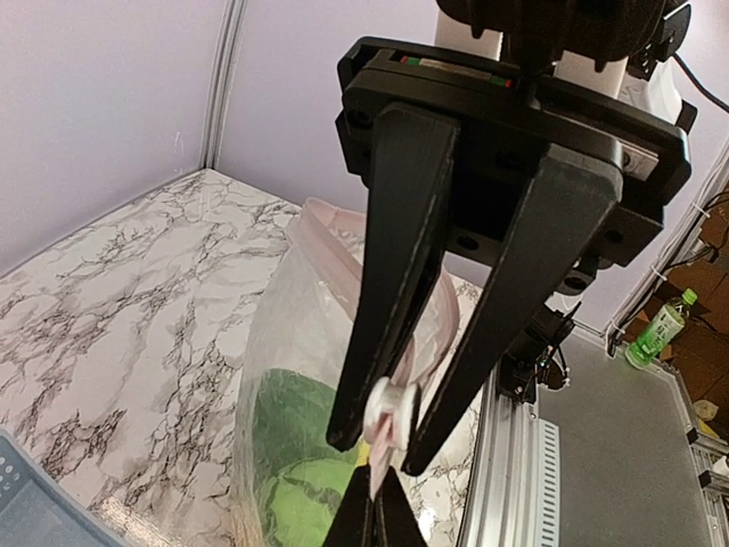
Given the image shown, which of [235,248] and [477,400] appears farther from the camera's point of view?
[235,248]

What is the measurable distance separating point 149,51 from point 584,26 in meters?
0.73

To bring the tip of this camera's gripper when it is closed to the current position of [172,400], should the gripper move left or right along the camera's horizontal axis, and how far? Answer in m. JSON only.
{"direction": "left", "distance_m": 0.222}

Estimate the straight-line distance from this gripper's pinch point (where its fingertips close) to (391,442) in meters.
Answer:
0.02

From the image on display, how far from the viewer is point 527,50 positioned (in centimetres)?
6.8

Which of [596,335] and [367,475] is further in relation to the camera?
[596,335]

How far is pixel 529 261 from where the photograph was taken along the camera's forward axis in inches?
2.91

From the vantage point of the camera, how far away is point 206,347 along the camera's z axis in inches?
17.65

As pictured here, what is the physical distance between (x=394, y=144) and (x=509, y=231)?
0.03m

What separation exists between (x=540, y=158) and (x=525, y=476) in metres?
0.48

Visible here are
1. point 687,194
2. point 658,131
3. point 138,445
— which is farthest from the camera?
point 687,194

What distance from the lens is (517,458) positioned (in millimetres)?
450

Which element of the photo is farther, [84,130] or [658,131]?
[84,130]

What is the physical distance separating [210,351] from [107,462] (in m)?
0.19

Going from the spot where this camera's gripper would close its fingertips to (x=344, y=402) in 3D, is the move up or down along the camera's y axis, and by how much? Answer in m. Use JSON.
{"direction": "up", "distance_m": 0.026}

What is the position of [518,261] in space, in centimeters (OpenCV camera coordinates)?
(3.0, -0.4, 7.4)

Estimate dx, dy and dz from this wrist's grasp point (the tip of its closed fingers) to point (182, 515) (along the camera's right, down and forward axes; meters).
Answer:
(-0.177, 0.165, 0.191)

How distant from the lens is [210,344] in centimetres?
45.4

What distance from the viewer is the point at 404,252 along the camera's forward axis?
0.262 ft

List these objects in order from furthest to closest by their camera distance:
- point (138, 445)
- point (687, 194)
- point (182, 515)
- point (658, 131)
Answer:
point (687, 194)
point (138, 445)
point (182, 515)
point (658, 131)

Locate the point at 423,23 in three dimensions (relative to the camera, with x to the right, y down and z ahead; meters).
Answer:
(0.092, -0.458, 0.577)

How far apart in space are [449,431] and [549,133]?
0.07m

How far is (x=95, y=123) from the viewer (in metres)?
0.49

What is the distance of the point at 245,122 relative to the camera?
778 mm

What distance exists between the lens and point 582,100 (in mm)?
80

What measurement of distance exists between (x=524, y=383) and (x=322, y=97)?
63.9cm

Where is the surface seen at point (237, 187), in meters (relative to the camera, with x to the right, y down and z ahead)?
(-0.291, -0.203, 0.787)
